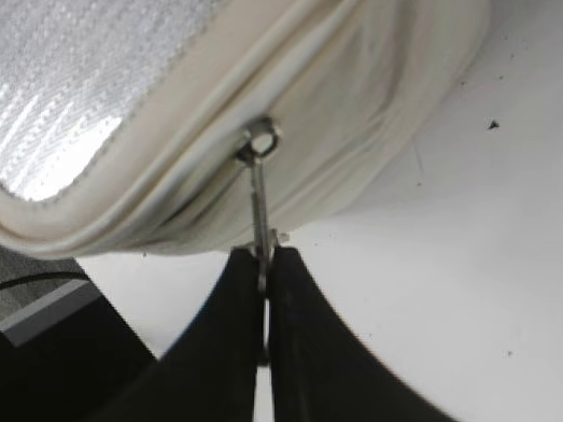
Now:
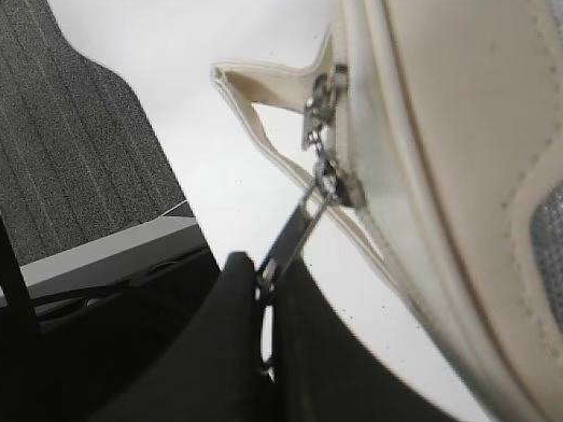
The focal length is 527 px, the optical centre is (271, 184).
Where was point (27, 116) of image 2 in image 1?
hidden
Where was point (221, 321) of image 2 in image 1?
on the gripper
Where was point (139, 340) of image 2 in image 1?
[98, 342]
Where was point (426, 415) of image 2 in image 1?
on the gripper
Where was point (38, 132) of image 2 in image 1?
hidden
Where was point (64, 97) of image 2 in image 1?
hidden
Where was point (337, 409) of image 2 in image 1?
on the gripper
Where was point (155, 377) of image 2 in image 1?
on the gripper
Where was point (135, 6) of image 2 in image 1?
out of view
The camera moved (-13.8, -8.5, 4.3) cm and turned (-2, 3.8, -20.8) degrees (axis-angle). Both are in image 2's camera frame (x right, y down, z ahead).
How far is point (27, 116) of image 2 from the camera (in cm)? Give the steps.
Same point in image 1: hidden, so can't triangulate
Depth by eye ≈ 121.0 cm
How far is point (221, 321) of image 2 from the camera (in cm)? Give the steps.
Same point in image 1: it moves with the camera, so can't triangulate
Depth by eye ≈ 8.8 cm
